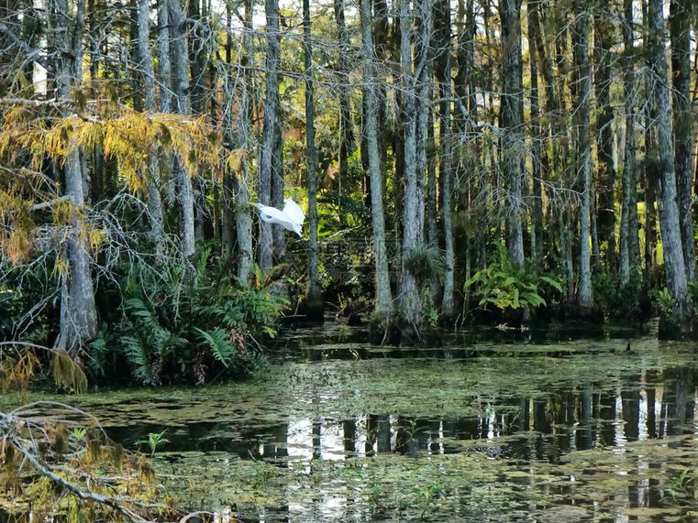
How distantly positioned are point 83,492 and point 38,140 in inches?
90.1

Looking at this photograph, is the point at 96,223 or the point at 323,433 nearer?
the point at 323,433

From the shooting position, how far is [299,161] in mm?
33481

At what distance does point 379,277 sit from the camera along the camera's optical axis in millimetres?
20058

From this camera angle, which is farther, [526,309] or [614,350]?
[526,309]

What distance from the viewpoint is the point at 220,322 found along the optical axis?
14.1 metres

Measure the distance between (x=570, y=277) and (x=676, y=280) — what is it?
23.2ft

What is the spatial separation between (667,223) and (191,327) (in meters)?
9.63

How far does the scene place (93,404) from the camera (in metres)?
12.0

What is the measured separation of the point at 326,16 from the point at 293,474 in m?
20.2

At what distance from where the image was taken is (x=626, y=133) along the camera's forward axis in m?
24.4

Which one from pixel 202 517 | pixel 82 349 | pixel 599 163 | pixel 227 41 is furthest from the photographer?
pixel 599 163

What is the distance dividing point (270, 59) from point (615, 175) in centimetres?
2035

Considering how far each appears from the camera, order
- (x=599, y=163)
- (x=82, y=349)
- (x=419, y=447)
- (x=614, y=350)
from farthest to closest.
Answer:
(x=599, y=163) → (x=614, y=350) → (x=82, y=349) → (x=419, y=447)

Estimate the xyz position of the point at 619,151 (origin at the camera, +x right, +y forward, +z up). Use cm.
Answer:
(836, 3338, 340)

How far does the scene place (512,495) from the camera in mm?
7624

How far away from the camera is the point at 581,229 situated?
25.4 metres

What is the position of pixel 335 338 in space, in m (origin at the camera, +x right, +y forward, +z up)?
(-0.28, 21.61, -1.55)

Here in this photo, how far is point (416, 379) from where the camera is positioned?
14.2m

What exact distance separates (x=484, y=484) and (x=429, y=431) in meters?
2.42

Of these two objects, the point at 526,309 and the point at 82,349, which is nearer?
the point at 82,349

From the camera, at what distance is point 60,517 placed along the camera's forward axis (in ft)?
23.2

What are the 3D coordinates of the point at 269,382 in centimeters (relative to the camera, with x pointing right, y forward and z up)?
(-105, 1417, -160)
